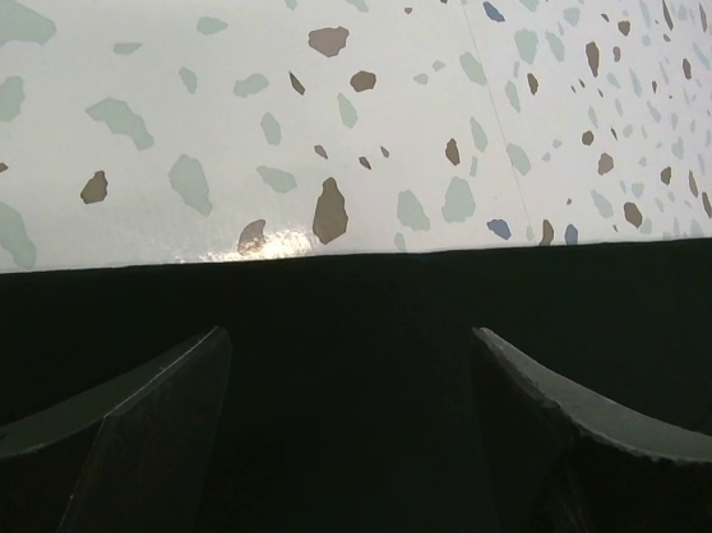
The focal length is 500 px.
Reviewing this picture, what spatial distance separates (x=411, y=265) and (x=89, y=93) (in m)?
0.125

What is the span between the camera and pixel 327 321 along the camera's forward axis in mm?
181

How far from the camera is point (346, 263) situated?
7.28 inches

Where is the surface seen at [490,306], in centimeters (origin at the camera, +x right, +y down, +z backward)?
(6.2, 1.8, -22.6)

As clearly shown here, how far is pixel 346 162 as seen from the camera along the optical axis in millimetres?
191

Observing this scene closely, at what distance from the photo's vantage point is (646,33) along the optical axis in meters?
0.349

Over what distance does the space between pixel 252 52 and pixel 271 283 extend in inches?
3.25

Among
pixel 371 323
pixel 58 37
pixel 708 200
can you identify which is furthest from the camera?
pixel 708 200

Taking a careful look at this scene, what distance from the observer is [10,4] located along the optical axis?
13.8 cm

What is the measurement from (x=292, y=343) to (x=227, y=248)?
4.0 centimetres

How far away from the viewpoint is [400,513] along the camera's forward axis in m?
0.187

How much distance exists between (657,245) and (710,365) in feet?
0.315

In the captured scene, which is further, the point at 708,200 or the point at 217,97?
the point at 708,200

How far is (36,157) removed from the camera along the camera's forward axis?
0.448 feet

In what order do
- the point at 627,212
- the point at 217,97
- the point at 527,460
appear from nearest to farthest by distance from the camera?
the point at 527,460 → the point at 217,97 → the point at 627,212

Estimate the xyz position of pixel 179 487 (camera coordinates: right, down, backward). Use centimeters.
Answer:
(-3.9, 4.9, -11.1)

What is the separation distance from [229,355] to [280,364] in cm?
2.4

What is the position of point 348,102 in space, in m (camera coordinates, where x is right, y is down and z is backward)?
(-0.003, -0.065, -0.196)

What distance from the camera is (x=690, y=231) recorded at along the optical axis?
34.1cm

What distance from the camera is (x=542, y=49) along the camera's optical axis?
27.4cm

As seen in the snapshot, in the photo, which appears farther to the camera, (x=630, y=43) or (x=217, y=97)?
(x=630, y=43)

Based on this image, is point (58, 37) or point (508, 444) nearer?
point (508, 444)

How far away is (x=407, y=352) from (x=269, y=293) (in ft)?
0.206
